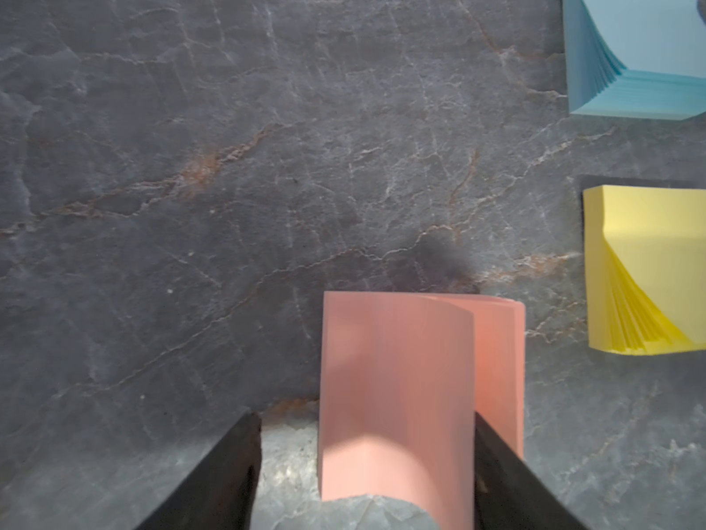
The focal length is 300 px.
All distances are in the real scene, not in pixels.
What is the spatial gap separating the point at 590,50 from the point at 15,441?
289 millimetres

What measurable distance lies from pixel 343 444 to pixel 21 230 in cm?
14.7

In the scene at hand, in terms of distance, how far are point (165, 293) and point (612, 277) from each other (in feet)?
0.655

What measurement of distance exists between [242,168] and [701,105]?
0.233 m

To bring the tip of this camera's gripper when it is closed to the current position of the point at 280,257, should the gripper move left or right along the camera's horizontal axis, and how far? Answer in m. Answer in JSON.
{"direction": "left", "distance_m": 0.031}

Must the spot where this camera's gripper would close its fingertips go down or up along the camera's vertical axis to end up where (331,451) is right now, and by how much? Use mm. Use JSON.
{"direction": "down", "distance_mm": 24}

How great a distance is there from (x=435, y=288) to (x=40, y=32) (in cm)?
18.6

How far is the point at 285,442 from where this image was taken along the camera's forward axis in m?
0.125

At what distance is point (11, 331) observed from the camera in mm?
110

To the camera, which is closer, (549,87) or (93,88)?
(93,88)

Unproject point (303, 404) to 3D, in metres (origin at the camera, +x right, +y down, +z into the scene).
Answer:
(-0.021, 0.055, 0.127)

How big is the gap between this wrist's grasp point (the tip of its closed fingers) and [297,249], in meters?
0.069

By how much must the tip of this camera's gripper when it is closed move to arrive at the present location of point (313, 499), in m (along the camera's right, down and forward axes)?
(-0.017, 0.043, 0.031)

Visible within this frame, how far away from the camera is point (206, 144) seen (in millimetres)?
123

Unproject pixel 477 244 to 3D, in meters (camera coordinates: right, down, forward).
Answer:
(0.060, -0.009, 0.144)

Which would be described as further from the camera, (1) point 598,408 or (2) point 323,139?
(1) point 598,408

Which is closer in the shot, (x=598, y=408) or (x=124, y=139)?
(x=124, y=139)

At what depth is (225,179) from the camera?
12.4 centimetres

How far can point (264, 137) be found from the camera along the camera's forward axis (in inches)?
5.02

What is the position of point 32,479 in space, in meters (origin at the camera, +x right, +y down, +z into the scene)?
(-0.117, 0.073, 0.110)

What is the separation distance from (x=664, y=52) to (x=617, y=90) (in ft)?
0.085

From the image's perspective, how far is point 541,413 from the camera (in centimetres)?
14.7

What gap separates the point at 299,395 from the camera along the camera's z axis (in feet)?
0.417

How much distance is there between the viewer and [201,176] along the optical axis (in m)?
0.123

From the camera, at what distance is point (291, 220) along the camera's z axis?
129 millimetres
